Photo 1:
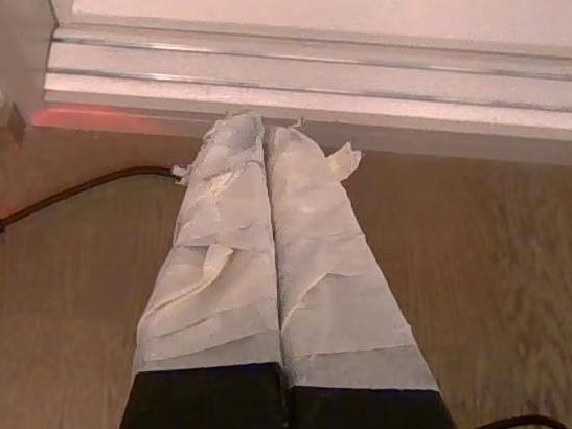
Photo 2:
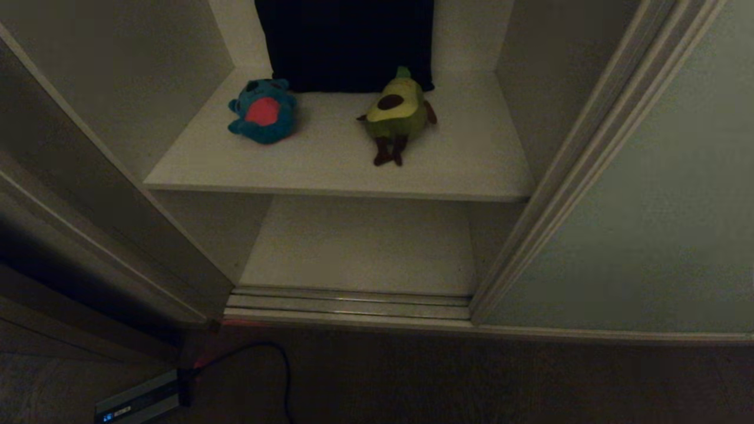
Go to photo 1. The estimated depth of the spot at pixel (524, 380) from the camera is 74 centimetres.
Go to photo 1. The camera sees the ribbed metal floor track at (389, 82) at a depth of 77 centimetres.
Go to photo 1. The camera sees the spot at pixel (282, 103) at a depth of 75 centimetres.
